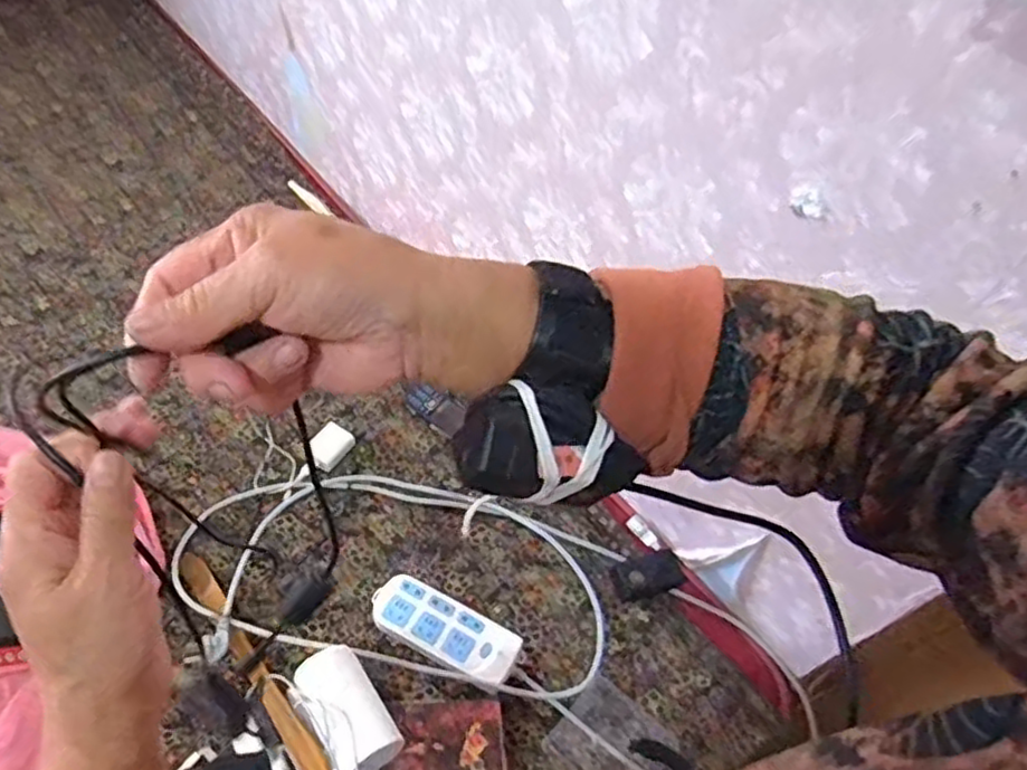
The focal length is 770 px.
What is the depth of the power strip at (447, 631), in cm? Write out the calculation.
Edge pixels: (376, 591), (513, 667)
True span ~ 19.0 cm
Span in pixels = sqrt((513 - 376)**2 + (667 - 591)**2) = 157 px
Depth = focal length * true span / span in pixels = 770 * 19.0 / 157 = 93.2 cm
